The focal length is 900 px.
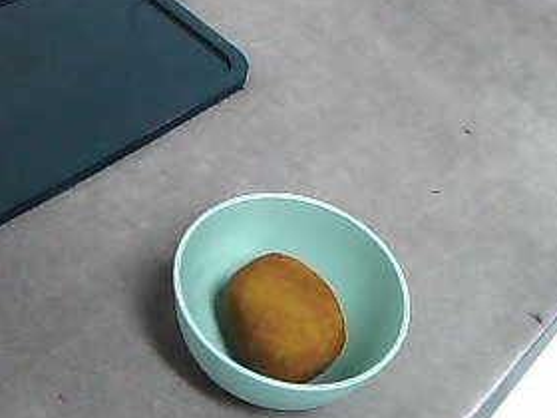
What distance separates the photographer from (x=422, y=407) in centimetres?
48.4

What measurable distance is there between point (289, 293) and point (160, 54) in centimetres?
23.9

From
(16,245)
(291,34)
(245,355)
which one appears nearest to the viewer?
(245,355)

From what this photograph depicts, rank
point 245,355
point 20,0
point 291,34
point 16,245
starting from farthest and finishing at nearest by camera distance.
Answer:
1. point 291,34
2. point 20,0
3. point 16,245
4. point 245,355

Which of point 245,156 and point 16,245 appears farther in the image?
point 245,156

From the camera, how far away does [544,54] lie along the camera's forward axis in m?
0.737

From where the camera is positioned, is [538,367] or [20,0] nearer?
[538,367]

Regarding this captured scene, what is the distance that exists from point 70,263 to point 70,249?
0.034ft

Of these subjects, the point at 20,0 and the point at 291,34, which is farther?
the point at 291,34

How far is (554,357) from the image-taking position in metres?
0.527

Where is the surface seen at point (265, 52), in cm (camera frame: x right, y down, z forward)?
(-0.9, -11.4, 65.5)

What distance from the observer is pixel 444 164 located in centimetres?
61.9

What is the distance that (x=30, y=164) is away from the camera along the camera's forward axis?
530mm

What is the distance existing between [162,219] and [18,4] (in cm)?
20.5

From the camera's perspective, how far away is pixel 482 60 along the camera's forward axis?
0.710 meters

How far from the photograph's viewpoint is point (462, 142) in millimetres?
638

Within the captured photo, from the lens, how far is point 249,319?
45.0 centimetres

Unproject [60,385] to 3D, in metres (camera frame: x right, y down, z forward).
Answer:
(-0.106, 0.086, 0.445)

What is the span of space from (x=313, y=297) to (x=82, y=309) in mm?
122

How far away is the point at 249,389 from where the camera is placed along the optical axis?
433mm

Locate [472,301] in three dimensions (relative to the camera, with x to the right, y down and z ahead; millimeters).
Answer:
(116, 56, 541)

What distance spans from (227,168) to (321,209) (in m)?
0.098

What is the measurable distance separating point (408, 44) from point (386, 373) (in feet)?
0.998
